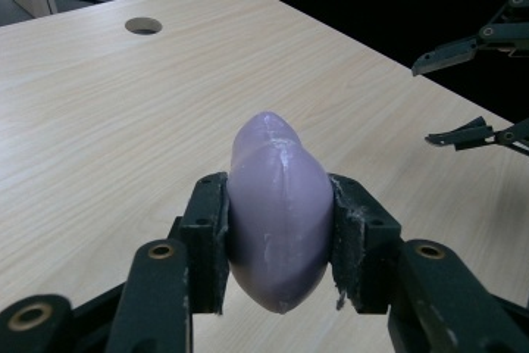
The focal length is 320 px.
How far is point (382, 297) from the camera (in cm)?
7.6
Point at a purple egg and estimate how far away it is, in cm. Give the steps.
Pixel: (278, 187)
Endpoints: (231, 212), (331, 212)
Size in pixels = 331 - 231 = 100 px
True size ≈ 2.7 cm
Depth = focal length · true size / size in pixels = 320 · 2.7 / 100 = 8.6 cm
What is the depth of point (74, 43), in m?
0.397
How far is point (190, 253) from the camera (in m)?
0.074
